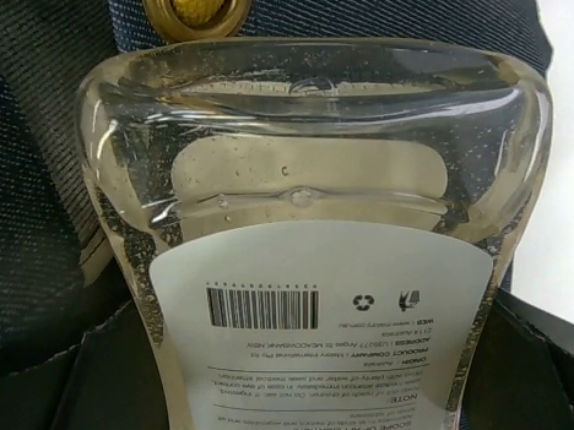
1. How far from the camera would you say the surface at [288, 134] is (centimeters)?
It's about 8.4 centimeters away.
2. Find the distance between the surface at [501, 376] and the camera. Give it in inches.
That's 3.9 inches.
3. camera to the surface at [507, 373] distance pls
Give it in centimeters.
9.5 centimeters.
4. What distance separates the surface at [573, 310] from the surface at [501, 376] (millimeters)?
393 millimeters or so.
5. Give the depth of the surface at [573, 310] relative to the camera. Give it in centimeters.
I'd estimate 42.1 centimeters.
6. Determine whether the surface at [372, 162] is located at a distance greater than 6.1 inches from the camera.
No.
